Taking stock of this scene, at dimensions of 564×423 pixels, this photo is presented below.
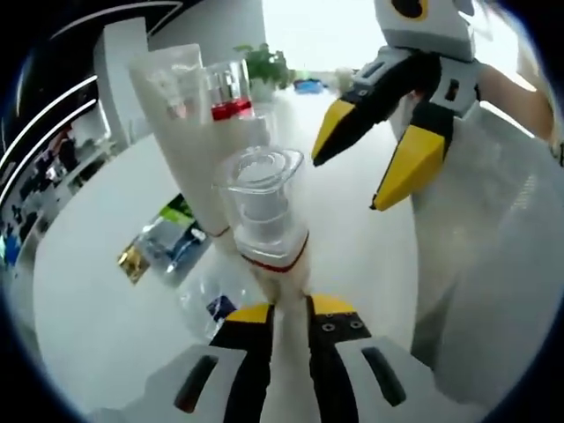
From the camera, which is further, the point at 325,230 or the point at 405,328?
the point at 325,230

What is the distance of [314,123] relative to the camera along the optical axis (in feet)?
1.509

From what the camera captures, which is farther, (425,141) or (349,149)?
(349,149)

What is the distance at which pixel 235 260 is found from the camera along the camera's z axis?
0.176 m

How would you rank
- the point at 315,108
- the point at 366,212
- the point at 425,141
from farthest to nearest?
1. the point at 315,108
2. the point at 366,212
3. the point at 425,141

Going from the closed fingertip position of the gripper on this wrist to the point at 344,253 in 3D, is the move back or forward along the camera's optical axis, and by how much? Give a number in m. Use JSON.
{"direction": "forward", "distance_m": 0.046}

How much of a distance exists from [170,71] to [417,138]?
5.74 inches

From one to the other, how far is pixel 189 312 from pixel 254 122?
0.168 meters

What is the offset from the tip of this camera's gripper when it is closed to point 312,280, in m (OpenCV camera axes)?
(0.025, 0.010, 0.030)

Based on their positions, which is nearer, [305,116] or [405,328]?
[405,328]

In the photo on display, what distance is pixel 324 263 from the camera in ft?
0.544

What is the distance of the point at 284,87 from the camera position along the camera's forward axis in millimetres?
875

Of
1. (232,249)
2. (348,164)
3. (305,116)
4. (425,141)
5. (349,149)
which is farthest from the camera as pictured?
(305,116)

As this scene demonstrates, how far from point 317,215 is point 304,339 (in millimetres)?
134

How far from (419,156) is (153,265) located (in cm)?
25.7

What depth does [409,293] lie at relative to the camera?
129 millimetres

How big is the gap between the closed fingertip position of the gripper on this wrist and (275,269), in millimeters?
52

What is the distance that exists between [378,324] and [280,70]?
101.6 centimetres

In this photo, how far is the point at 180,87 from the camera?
0.286ft

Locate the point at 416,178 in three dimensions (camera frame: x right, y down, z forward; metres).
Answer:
(0.061, -0.015, 0.071)

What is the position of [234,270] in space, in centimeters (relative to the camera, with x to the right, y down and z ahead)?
(-4.9, 5.7, 16.7)

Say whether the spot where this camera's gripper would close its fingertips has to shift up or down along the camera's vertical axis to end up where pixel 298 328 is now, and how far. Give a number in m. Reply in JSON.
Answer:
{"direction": "down", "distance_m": 0.040}

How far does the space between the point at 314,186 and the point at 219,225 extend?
0.473ft

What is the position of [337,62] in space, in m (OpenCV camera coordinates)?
(0.603, -1.732, 1.610)

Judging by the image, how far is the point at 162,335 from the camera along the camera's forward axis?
116mm

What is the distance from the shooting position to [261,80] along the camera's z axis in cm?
74.2

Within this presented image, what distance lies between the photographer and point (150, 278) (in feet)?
0.531
